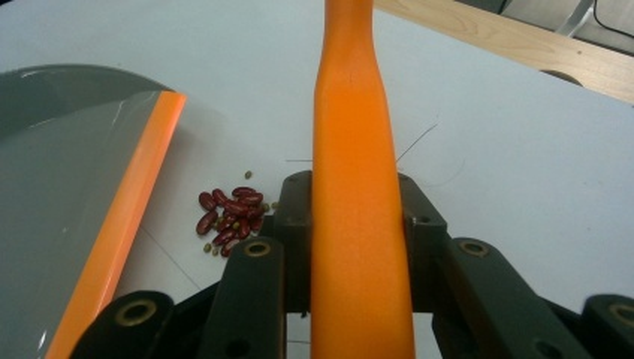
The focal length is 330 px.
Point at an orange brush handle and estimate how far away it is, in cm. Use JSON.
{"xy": [359, 290], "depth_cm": 7.2}
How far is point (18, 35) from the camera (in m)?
0.334
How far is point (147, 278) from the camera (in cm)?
18.8
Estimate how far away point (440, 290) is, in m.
0.075
